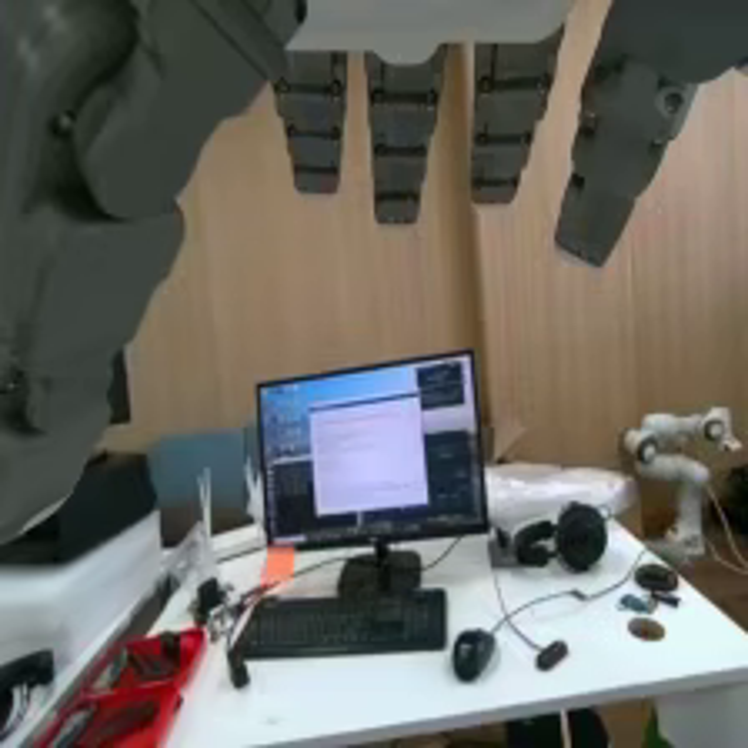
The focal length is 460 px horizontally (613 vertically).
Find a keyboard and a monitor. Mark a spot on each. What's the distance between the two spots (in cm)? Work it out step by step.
Keyboard: pixel (415, 622), depth ~ 90.9 cm
Monitor: pixel (389, 452), depth ~ 108.1 cm
Difference in the image plane ~ 23.9 cm
Depth difference = 108.1 - 90.9 = 17.2 cm
Straight-line distance = sqrt(difference in the image plane**2 + depth difference**2) = sqrt(23.9**2 + 17.2**2) = 29.4 cm
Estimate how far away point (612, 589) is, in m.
0.93
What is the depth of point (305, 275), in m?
2.65
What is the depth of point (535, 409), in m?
2.55
